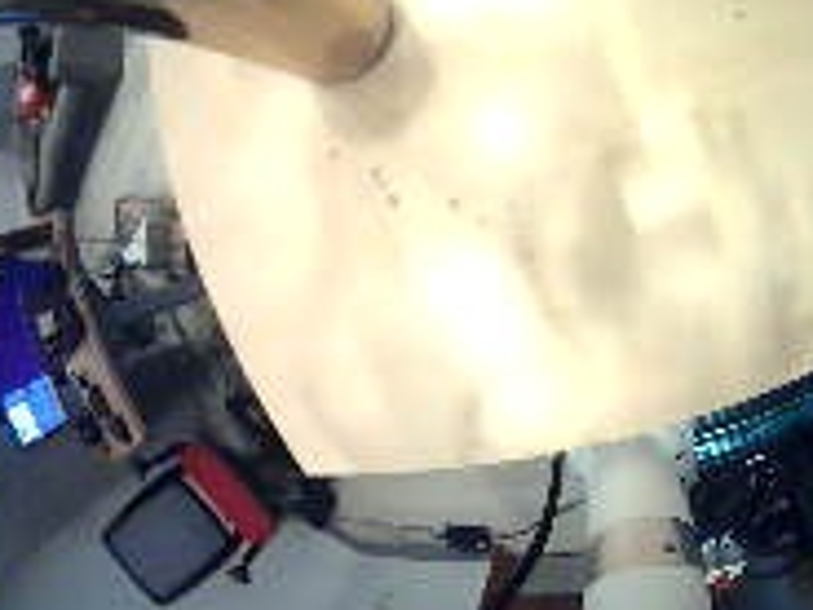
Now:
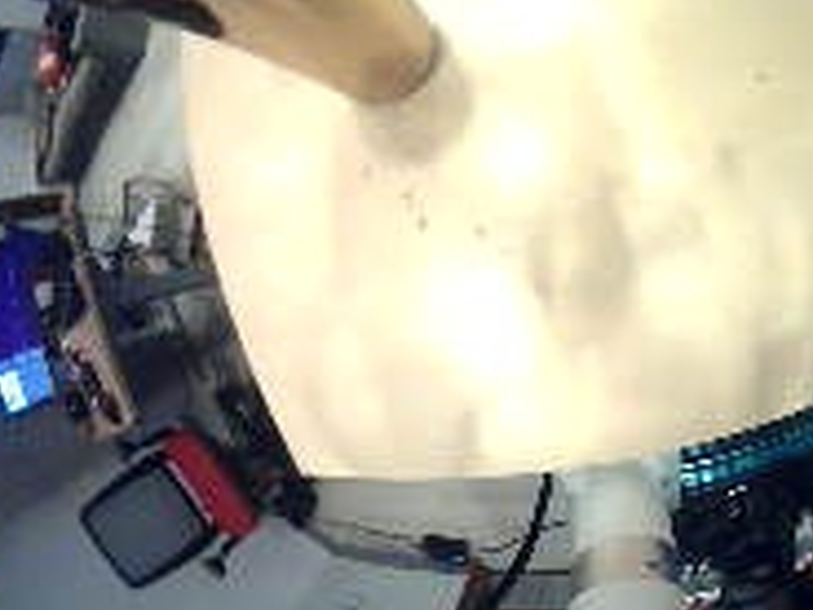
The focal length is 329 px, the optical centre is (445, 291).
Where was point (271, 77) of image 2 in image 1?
[237, 74]
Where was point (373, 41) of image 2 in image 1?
[329, 22]
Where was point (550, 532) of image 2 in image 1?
[568, 513]
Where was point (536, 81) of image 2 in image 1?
[502, 44]
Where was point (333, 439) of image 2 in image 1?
[334, 437]
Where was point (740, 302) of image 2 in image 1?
[742, 258]
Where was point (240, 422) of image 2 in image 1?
[252, 428]
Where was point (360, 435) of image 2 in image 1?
[358, 430]
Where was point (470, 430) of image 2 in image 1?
[472, 417]
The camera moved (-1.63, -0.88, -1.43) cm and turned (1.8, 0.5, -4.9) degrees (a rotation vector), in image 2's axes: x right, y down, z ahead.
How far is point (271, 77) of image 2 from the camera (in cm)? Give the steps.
Match in image 1: (237, 74)
Lens distortion: too large to triangulate
Depth by eye ≈ 31.1 cm
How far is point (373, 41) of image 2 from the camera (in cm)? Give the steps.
Match in image 1: (329, 22)
Lens distortion: too large to triangulate
Depth by eye ≈ 18.3 cm
